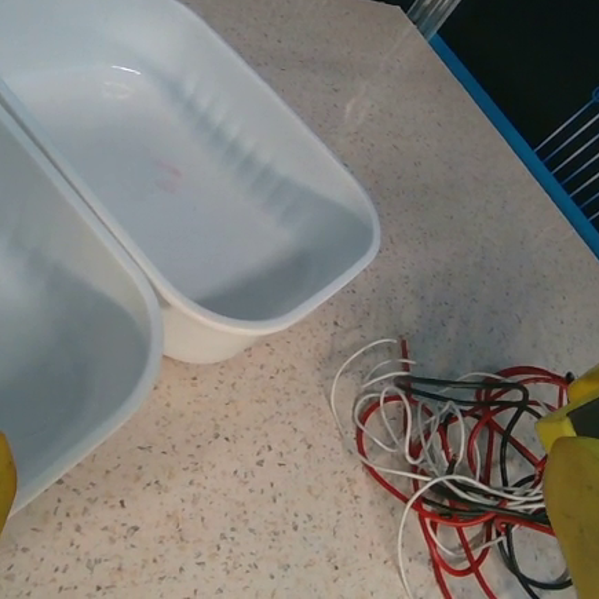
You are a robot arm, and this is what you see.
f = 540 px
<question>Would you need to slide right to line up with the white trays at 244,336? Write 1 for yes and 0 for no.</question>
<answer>0</answer>
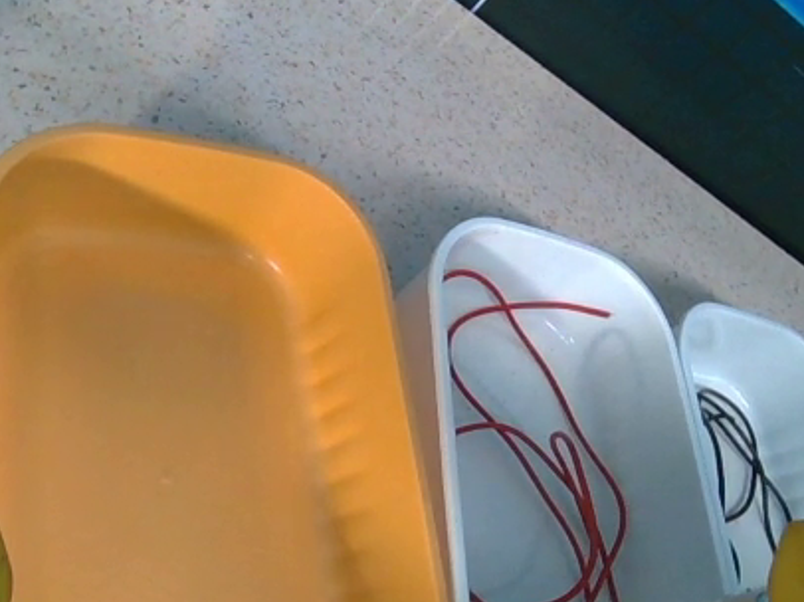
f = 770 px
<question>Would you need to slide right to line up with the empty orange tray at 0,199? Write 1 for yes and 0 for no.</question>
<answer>0</answer>
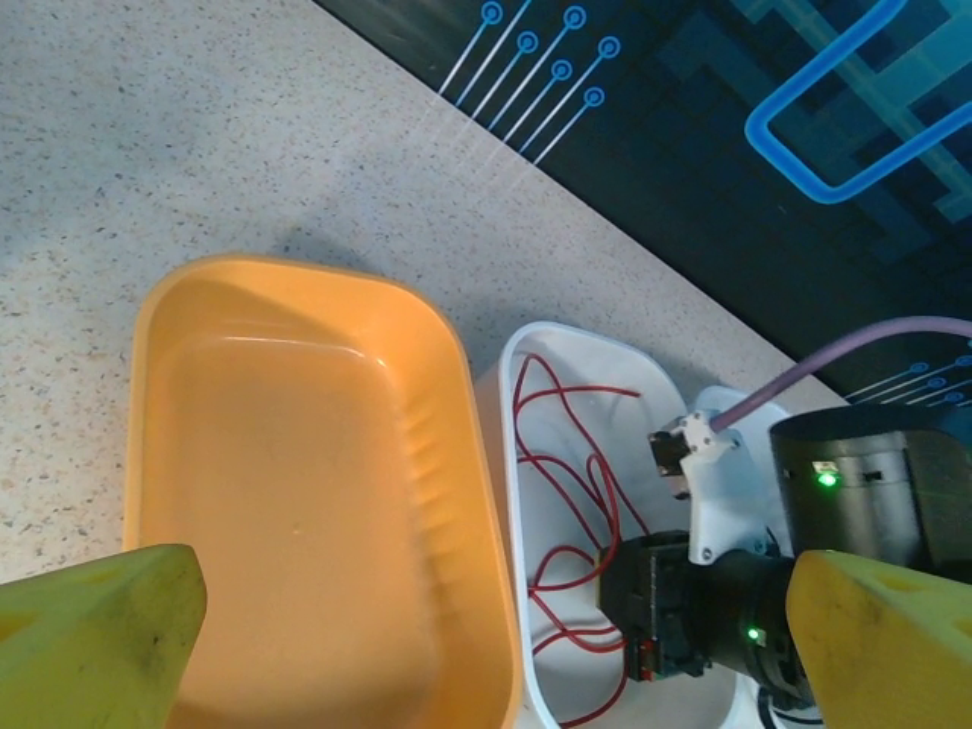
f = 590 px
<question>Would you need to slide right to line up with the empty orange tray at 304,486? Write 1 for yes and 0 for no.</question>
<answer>0</answer>
